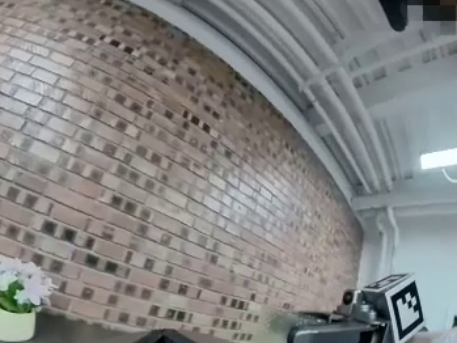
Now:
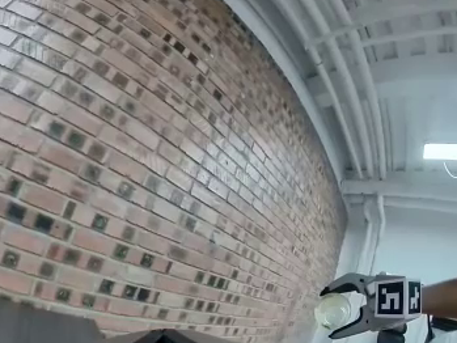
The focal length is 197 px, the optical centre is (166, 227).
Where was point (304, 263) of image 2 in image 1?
[319, 282]
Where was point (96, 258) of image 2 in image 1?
[147, 290]
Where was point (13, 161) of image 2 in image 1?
[88, 225]
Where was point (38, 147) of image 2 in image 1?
[105, 214]
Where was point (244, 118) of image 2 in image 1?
[251, 168]
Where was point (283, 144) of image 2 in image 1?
[288, 181]
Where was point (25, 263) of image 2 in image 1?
[98, 296]
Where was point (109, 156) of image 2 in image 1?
[153, 217]
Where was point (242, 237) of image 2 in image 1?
[257, 265]
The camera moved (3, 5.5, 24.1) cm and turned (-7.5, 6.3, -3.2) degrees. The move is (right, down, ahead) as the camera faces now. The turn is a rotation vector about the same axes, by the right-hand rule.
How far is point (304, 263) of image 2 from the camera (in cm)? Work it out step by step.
Same point in image 1: (319, 282)
Lens distortion: too large to triangulate
Depth ≈ 142.0 cm
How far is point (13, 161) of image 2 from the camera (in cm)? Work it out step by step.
Same point in image 1: (88, 225)
Lens distortion: too large to triangulate
Depth ≈ 41.7 cm
